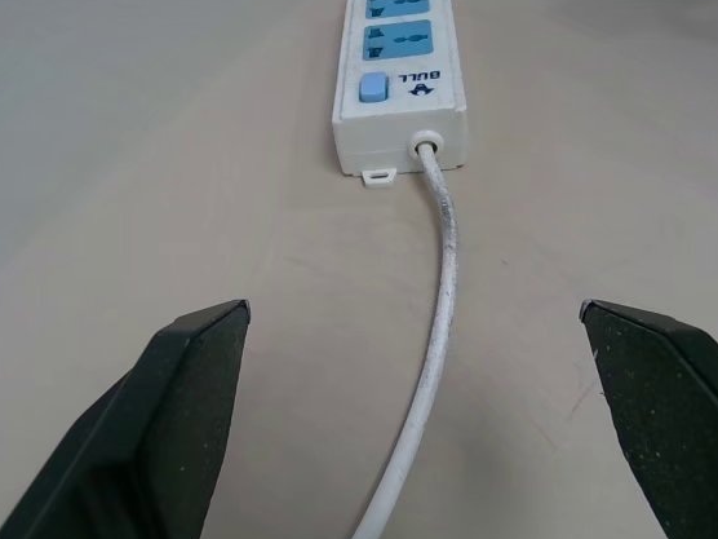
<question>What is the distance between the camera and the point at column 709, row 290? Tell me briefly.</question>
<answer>Its depth is about 7.0 inches.</answer>
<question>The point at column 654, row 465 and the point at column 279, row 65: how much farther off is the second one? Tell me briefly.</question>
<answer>9.1 inches, approximately.</answer>
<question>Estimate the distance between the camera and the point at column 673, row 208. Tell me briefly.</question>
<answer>Roughly 7.9 inches.</answer>
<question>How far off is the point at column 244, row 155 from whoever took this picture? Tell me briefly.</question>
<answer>That's 10.3 inches.</answer>
